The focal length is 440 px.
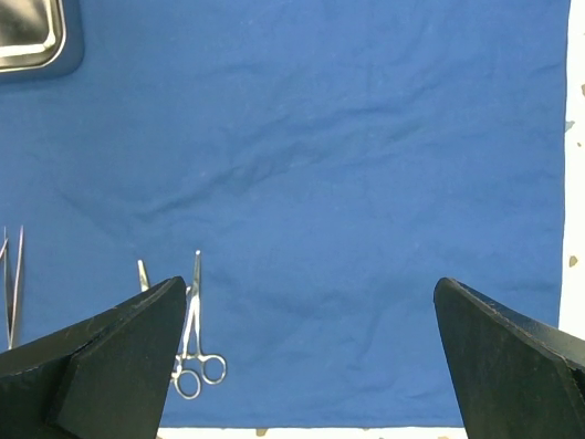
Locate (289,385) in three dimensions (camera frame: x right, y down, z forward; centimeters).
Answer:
(-0.3, 15.9, 41.1)

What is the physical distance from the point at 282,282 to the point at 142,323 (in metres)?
0.298

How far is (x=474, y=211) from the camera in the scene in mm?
393

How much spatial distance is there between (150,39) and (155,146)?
0.099 m

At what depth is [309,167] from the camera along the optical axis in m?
0.404

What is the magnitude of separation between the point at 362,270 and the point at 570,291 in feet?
0.653

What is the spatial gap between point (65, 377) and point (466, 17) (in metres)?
0.425

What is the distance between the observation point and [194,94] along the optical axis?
1.347 feet

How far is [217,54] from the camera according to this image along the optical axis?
0.408m

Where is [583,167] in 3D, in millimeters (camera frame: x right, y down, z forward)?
(271, -49, 390)

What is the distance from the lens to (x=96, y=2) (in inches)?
16.38

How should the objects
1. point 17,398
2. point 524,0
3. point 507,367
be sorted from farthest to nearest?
1. point 524,0
2. point 507,367
3. point 17,398

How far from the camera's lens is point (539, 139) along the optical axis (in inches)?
15.26

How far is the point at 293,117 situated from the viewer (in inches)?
15.90

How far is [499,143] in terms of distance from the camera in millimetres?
390

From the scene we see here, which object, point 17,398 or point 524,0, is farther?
point 524,0

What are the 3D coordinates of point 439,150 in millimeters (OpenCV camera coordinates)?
(135, -63, 394)

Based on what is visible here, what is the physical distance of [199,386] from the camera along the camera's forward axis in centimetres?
41.8

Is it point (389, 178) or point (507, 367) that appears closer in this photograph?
point (507, 367)

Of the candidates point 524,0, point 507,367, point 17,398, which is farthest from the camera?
point 524,0

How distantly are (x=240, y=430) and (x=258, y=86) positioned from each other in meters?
0.330

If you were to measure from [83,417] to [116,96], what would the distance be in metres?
0.385

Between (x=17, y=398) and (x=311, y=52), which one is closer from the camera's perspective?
(x=17, y=398)
